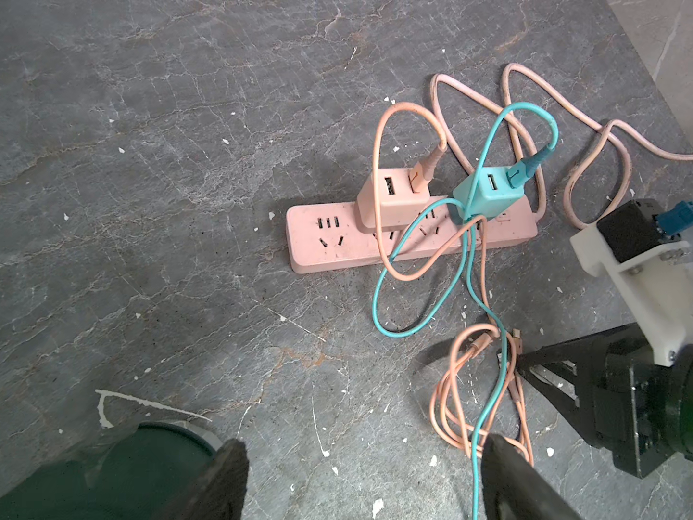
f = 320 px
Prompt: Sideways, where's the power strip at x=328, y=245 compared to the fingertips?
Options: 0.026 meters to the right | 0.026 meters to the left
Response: 0.026 meters to the left

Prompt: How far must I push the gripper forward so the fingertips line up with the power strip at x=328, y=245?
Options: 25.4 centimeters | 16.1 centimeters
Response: 16.1 centimeters

